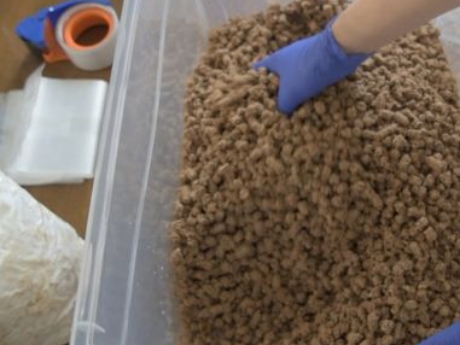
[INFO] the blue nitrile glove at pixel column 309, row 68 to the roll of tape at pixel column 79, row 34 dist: 0.351 m
